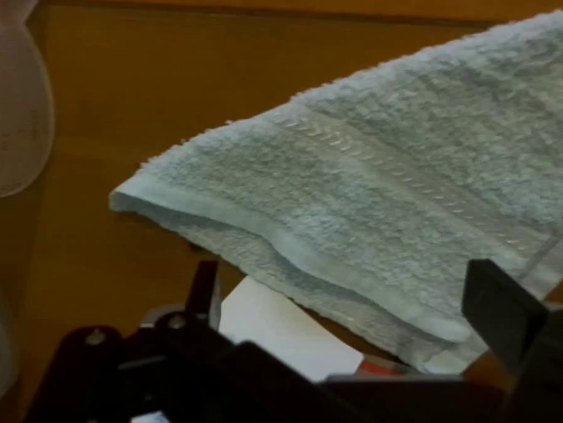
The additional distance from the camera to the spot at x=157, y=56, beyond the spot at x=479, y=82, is 33 millimetres.
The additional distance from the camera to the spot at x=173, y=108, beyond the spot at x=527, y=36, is 50 millimetres.
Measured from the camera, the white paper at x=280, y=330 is 255 millimetres away.
